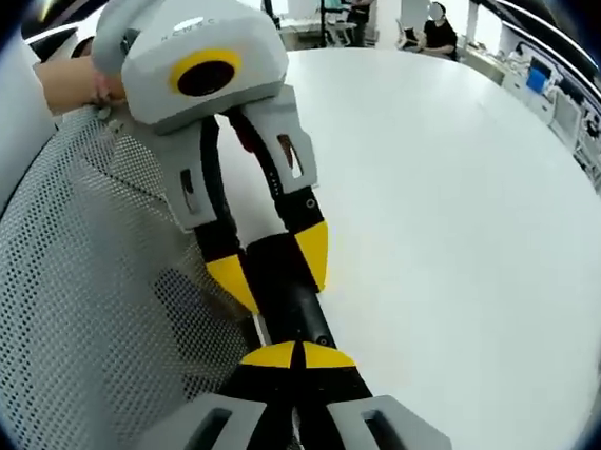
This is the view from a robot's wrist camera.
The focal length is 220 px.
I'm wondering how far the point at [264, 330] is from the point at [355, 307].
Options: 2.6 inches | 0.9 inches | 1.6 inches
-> 2.6 inches
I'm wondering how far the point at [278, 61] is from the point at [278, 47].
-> 0.3 inches
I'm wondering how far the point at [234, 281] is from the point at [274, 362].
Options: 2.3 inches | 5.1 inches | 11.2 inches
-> 2.3 inches
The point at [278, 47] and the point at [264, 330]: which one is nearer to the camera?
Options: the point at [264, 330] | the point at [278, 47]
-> the point at [278, 47]
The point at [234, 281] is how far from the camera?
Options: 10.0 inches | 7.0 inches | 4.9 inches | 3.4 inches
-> 4.9 inches
